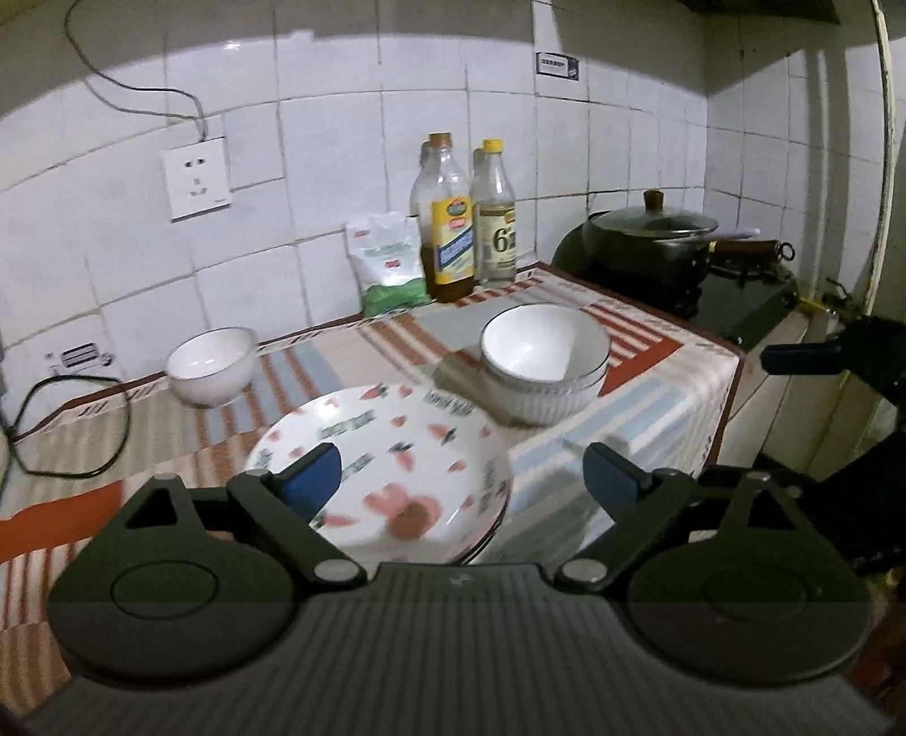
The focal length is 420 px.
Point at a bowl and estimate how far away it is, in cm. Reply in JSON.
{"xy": [545, 356], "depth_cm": 42.7}
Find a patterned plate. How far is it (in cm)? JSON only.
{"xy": [426, 484], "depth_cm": 30.4}
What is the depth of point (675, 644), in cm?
3.9
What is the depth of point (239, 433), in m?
0.390
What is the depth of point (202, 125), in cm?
41.1
